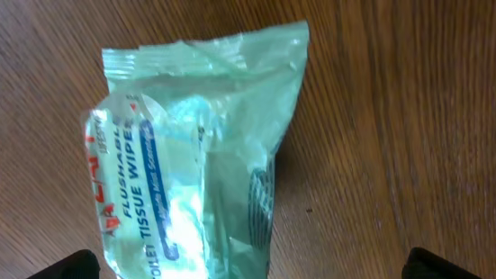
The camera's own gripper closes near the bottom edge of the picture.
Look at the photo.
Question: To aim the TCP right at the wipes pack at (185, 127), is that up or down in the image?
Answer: up

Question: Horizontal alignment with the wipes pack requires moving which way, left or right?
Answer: left

